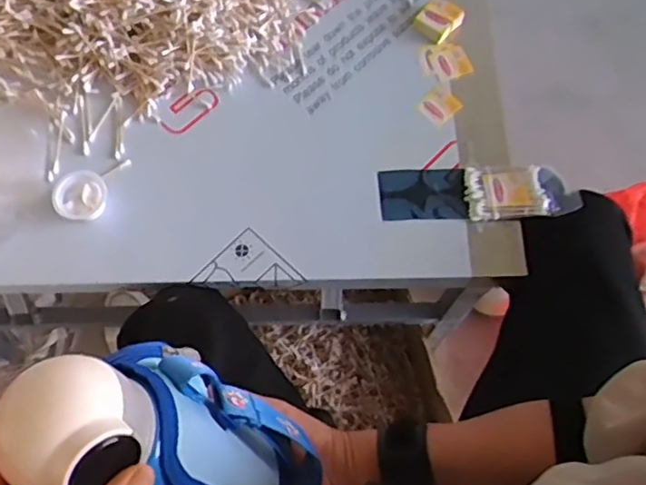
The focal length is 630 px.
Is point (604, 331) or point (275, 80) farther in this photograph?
point (275, 80)

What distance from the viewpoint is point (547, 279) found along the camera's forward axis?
0.627 m

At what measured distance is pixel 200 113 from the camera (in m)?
0.712

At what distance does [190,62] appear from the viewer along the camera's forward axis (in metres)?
0.697

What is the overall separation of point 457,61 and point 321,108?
0.170 metres

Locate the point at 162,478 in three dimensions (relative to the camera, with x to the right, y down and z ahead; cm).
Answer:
(-8.2, 12.1, 32.1)

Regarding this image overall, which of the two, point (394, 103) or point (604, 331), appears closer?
point (604, 331)

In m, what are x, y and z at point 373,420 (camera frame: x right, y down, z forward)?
(0.076, 0.269, 0.955)

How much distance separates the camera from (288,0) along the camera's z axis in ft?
2.478

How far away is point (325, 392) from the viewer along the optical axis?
96.9 cm

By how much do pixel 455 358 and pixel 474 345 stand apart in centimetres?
3.9

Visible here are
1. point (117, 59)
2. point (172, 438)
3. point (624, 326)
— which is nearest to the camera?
point (172, 438)

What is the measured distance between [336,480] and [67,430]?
0.219m

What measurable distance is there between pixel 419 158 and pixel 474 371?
463mm

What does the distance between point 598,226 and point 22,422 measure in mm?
562

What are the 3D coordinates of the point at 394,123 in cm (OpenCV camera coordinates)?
(7.9, -13.1, 70.6)

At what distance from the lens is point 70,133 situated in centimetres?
69.2

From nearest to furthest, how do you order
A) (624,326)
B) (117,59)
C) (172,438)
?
(172,438), (624,326), (117,59)

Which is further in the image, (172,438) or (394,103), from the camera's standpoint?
(394,103)

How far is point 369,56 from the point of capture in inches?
28.98

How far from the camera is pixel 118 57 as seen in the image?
2.287ft

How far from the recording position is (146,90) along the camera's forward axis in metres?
0.707

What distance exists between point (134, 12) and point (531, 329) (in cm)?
54.7
